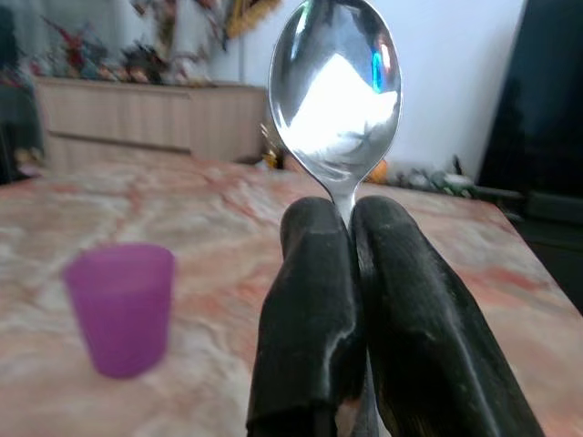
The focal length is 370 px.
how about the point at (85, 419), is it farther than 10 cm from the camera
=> yes
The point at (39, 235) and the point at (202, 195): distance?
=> around 27.0 cm
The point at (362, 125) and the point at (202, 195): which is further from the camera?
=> the point at (202, 195)
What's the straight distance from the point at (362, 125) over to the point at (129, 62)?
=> around 120.2 cm
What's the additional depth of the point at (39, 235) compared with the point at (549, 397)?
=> around 18.8 cm
